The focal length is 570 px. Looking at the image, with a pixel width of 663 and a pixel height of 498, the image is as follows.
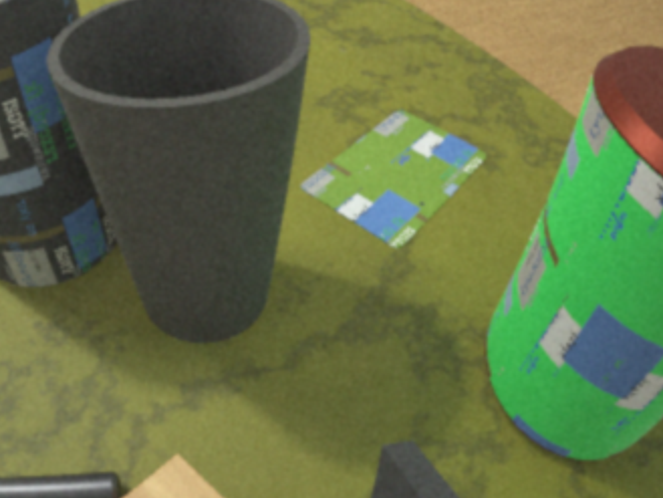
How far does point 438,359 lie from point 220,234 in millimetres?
96

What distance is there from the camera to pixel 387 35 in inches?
14.33

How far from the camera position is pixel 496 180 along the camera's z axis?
27.1cm

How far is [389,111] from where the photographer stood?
30.2cm

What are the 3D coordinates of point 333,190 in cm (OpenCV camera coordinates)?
(0.1, -2.5, 25.4)

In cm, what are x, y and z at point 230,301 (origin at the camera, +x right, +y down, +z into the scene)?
(-3.2, 1.7, 17.8)

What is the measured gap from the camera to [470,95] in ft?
1.053

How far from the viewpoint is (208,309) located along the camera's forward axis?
0.582 feet

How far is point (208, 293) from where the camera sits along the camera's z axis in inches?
6.69

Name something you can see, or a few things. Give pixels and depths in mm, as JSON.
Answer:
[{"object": "cup", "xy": [190, 154], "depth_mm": 124}, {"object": "card", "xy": [395, 176], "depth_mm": 265}]

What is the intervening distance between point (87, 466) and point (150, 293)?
60 mm

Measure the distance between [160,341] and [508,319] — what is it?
11.9 cm

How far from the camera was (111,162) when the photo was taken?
0.128 m

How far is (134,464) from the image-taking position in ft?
0.530
